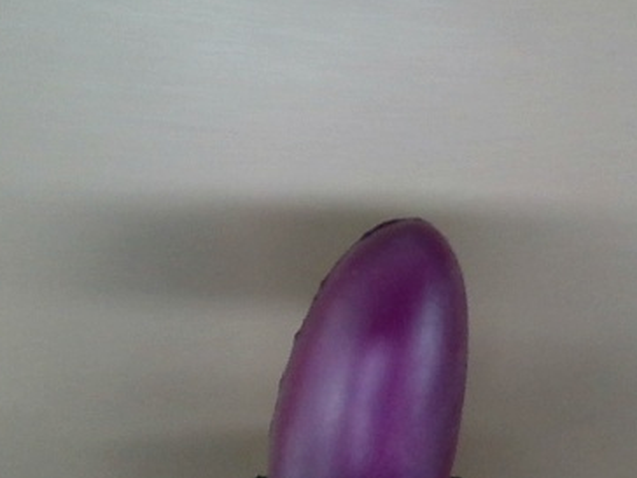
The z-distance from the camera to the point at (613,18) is 198 mm.
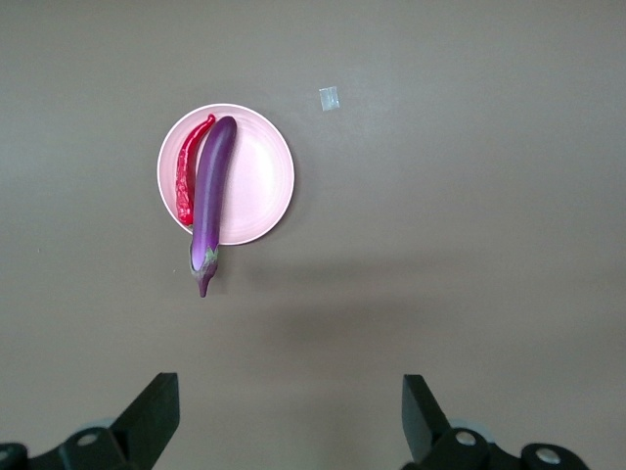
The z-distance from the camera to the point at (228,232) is 560 mm.
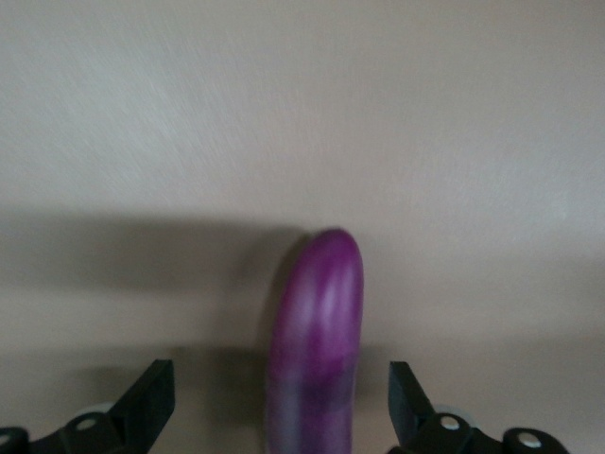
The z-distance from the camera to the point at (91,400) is 152 mm.
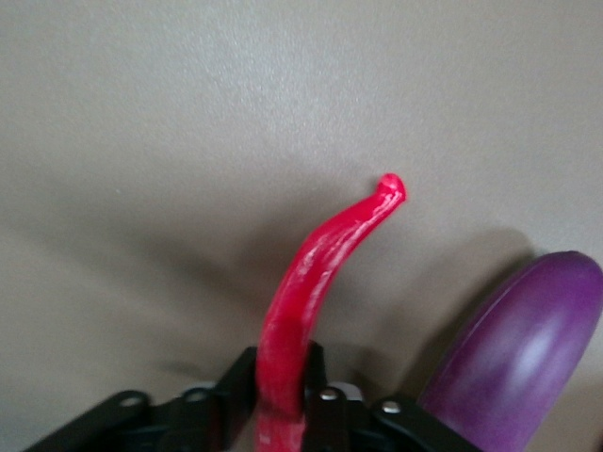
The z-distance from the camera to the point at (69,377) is 144 mm.
